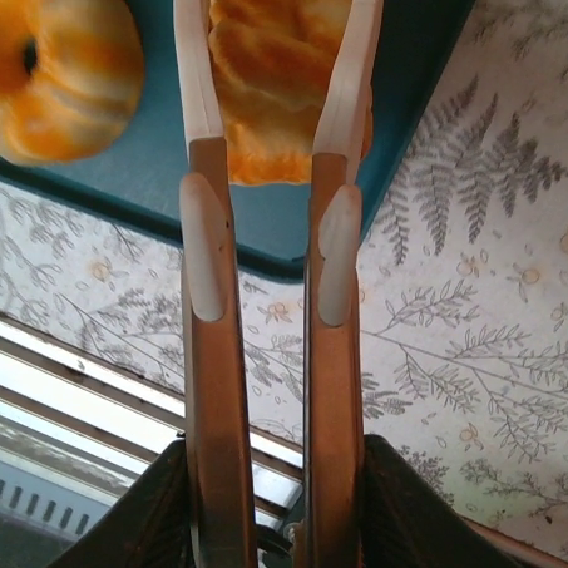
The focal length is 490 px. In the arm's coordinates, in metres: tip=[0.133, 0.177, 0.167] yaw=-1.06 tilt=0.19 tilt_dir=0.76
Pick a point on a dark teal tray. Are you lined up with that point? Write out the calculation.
Dark teal tray: at (128, 186)
Going straight down, the gripper lands at: (275, 461)
Offset right in the picture ~ -0.077 m
Offset up in the picture ~ 0.045 m
Picture right, in the arm's axes = (cos(yaw), sin(yaw)) = (cos(-1.06), sin(-1.06)) = (0.489, -0.872)
Picture up, in the arm's axes = (-sin(yaw), cos(yaw)) = (0.872, 0.489)
Move = offset right * picture right + offset up * picture up = -0.077 * (0.489, -0.872) + 0.045 * (0.872, 0.489) = (0.002, 0.089) m
Target = tip + move = (0.133, 0.177) + (0.002, 0.089) = (0.135, 0.266) m
Distance to move = sqrt(0.002**2 + 0.089**2) = 0.089 m
Lined up (within 0.02 m)? 0.089 >= 0.02, so no
